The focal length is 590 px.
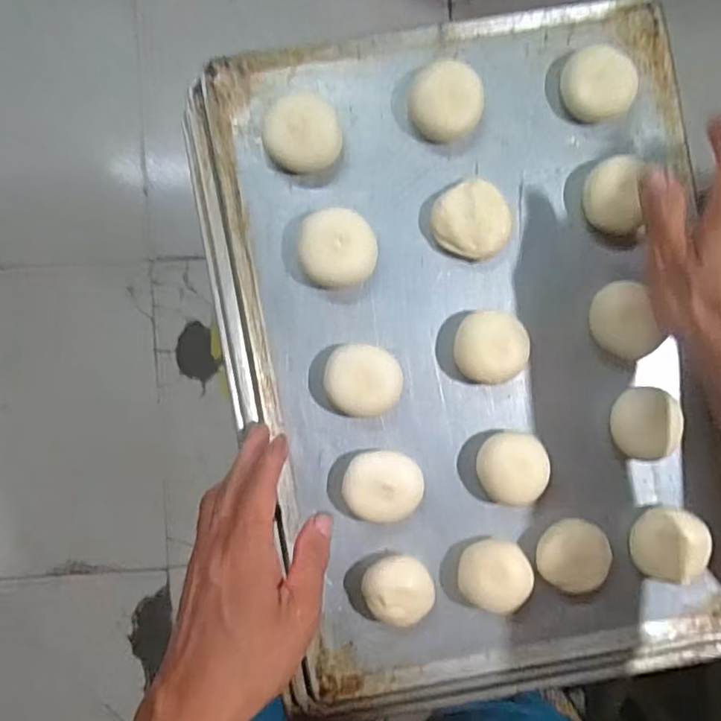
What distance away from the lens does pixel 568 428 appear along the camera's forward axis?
425 mm

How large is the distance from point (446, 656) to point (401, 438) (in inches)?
6.24

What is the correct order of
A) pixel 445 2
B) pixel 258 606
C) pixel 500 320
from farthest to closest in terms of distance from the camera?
pixel 445 2
pixel 500 320
pixel 258 606

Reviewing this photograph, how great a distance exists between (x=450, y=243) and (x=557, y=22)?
0.174 m

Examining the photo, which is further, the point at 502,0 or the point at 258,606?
the point at 502,0

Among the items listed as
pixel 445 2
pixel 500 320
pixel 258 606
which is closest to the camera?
pixel 258 606

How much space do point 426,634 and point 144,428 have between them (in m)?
1.045

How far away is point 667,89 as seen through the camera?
417 mm

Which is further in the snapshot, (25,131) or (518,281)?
(25,131)

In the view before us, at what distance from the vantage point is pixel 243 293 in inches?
16.16

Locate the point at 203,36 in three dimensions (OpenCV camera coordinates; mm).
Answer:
(-288, -595, 1087)

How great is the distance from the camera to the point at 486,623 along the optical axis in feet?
1.384

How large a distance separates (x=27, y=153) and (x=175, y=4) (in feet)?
1.405

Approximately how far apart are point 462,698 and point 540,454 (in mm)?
188

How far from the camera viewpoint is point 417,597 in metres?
0.403

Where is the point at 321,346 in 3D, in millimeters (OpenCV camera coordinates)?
(-28, -10, 417)

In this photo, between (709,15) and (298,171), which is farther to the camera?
(709,15)

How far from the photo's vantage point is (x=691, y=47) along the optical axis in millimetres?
1109

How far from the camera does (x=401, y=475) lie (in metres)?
0.401

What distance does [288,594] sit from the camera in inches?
12.70

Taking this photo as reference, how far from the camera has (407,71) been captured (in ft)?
1.352

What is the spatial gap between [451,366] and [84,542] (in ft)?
3.761

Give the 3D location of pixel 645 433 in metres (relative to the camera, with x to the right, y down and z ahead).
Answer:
(0.194, 0.050, 0.402)
